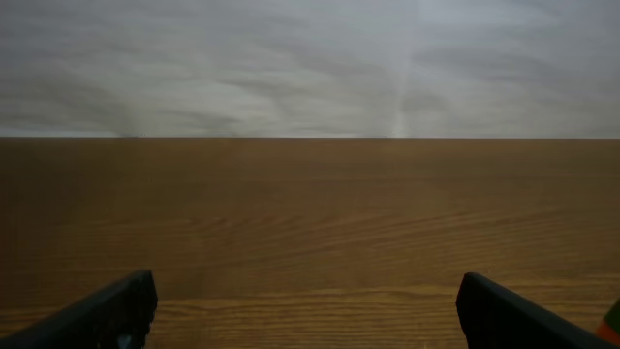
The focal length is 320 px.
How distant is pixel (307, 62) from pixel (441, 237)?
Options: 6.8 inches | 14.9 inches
14.9 inches
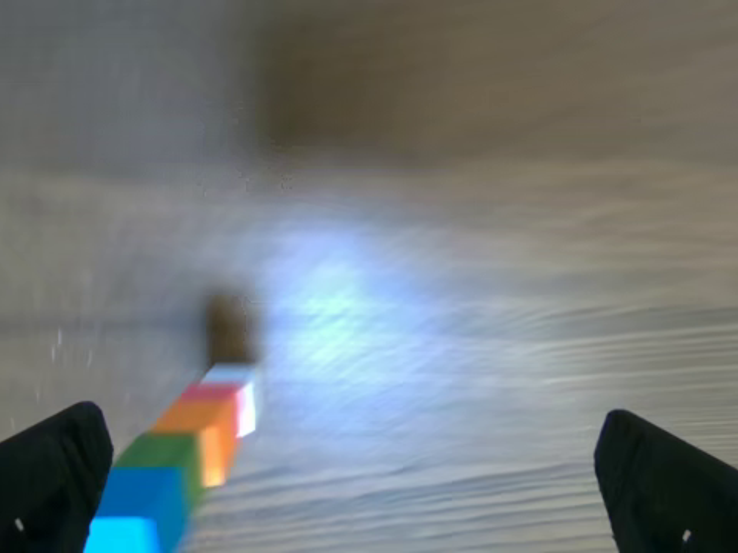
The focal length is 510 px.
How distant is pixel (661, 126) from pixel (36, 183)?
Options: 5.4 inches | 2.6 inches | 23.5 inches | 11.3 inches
11.3 inches
